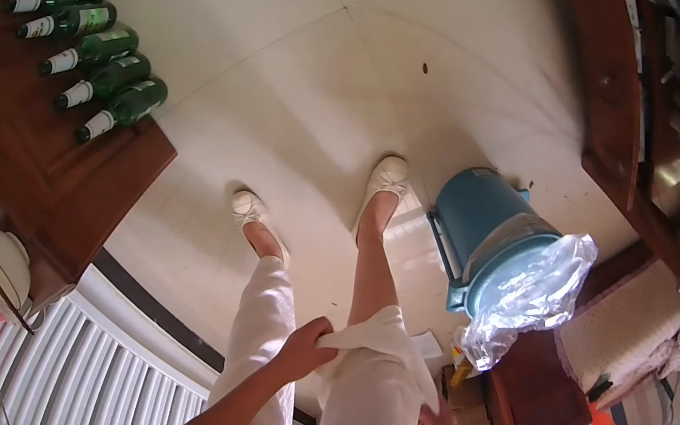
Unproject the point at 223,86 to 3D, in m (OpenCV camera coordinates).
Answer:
(-0.241, -0.271, 0.593)

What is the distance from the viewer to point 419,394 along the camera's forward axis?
42.2 centimetres

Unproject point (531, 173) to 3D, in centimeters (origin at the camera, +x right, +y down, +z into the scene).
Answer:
(53.0, -11.1, 74.5)

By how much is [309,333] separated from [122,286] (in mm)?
792

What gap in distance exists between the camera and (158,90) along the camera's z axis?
1.796ft

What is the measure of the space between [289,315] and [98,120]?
583mm

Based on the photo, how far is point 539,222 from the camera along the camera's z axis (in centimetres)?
51.2

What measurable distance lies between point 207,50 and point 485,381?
159.5cm

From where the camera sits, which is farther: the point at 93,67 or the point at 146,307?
the point at 146,307

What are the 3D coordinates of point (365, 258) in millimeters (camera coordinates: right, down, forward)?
(56, 99, 671)

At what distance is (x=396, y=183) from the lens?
719 millimetres

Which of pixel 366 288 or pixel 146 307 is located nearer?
pixel 366 288

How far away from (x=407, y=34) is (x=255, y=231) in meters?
0.581

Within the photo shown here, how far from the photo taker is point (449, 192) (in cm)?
74.2

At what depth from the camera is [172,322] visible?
99.3 cm

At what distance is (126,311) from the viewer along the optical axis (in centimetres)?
80.7

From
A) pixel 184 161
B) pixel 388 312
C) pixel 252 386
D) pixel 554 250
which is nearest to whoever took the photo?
pixel 252 386

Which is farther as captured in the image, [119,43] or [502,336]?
[502,336]

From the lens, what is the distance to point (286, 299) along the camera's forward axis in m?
0.711

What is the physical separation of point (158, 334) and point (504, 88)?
1265 millimetres

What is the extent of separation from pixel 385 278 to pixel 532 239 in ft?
1.008

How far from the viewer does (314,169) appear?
716 mm

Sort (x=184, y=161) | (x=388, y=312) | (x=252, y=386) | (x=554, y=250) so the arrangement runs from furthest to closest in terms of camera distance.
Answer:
1. (x=184, y=161)
2. (x=388, y=312)
3. (x=554, y=250)
4. (x=252, y=386)
